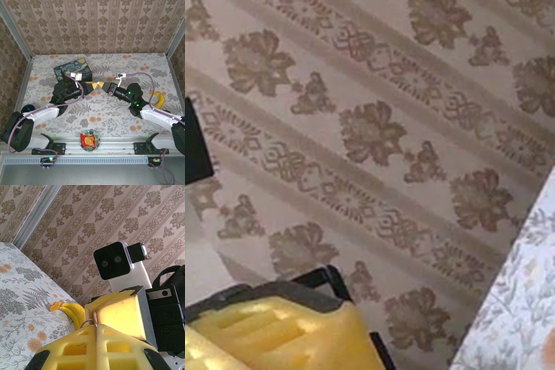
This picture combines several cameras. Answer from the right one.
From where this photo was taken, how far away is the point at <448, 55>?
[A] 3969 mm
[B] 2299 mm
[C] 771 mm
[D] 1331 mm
C
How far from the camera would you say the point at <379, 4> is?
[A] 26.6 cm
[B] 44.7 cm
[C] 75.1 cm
C
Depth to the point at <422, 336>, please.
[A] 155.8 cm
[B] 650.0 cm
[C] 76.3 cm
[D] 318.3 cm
C
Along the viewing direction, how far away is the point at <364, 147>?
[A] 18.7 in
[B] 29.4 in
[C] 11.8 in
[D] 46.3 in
B
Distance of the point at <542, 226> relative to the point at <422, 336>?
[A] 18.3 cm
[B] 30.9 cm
A
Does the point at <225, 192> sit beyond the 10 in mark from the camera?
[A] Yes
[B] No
A
